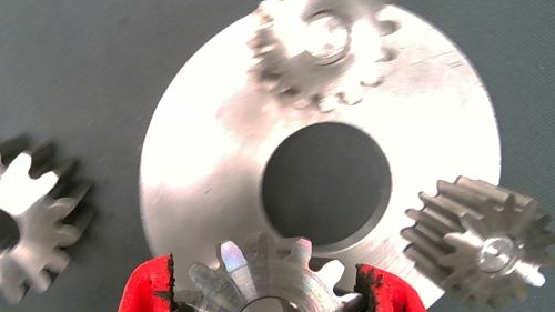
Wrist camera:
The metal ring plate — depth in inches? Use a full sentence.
The distance between the lens and the metal ring plate is 6 inches.

